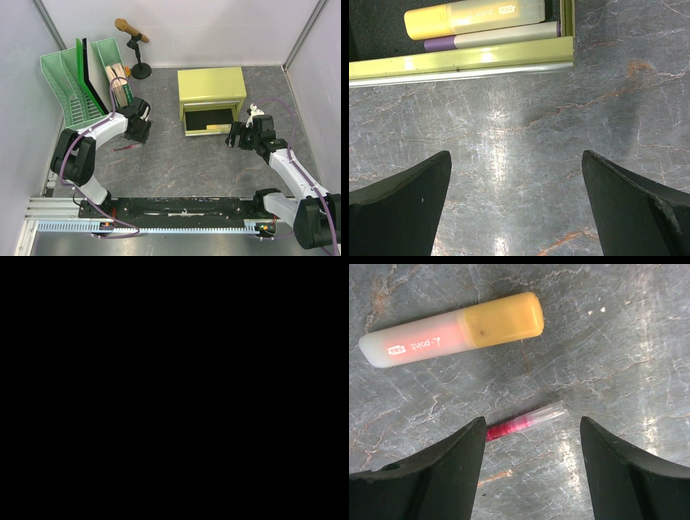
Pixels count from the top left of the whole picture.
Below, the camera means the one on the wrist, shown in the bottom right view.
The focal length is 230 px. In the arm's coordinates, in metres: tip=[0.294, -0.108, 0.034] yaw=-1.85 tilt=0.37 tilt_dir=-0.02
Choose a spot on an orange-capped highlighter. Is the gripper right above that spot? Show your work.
Orange-capped highlighter: pixel (451, 329)
Where the gripper would land: (536, 401)
Gap right in the image ≈ -0.047 m
Gap up in the image ≈ 0.057 m
Image right, in the arm's axes = (cos(yaw), sin(yaw)) = (cos(-1.85), sin(-1.85)) = (-0.276, -0.961)
Image up, in the arm's axes = (-sin(yaw), cos(yaw)) = (0.961, -0.276)
Move = gap right · image right + gap up · image up = -0.047 · (-0.276, -0.961) + 0.057 · (0.961, -0.276) = (0.068, 0.029) m
Target = tip + move = (0.294, -0.108) + (0.068, 0.029) = (0.362, -0.079) m
Length of the move = √(0.068² + 0.029²) = 0.074 m
Lined up (within 0.02 m)? 0.074 ≥ 0.02, so no
